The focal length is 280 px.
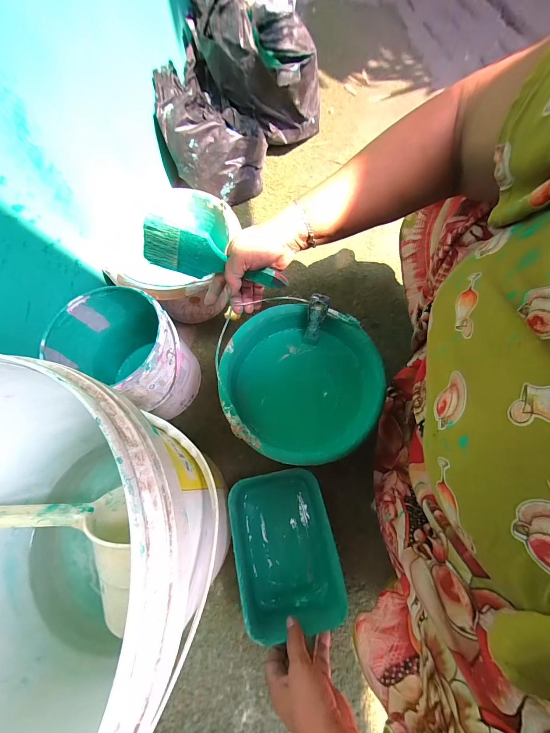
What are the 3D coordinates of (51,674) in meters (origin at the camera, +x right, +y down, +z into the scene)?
(-0.250, 0.344, 0.318)

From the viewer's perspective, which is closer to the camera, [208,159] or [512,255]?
[512,255]

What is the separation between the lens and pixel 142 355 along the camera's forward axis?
633 mm

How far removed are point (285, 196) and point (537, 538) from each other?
34.51 inches

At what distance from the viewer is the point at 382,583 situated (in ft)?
1.509

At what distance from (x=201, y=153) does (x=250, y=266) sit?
52.8 centimetres

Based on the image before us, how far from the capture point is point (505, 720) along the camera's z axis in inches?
6.01

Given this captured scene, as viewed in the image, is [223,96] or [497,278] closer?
[497,278]

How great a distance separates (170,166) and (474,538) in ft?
3.075

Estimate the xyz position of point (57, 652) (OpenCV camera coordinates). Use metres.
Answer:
(-0.262, 0.345, 0.342)

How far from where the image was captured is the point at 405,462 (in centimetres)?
47.0

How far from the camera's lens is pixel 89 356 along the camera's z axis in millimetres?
514

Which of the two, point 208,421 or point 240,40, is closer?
point 208,421

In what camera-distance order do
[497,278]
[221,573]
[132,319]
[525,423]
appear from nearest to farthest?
[525,423] → [497,278] → [221,573] → [132,319]

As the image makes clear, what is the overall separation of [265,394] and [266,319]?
122 millimetres

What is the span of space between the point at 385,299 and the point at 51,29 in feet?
2.680

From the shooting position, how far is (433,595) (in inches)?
9.16

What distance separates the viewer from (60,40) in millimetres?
527

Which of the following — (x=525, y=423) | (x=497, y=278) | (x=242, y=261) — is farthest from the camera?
(x=242, y=261)

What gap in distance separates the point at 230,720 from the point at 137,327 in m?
0.644

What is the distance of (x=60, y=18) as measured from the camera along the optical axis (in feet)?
1.693

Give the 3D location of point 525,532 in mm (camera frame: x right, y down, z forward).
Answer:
(131, 87, 148)

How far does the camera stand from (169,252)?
0.367m
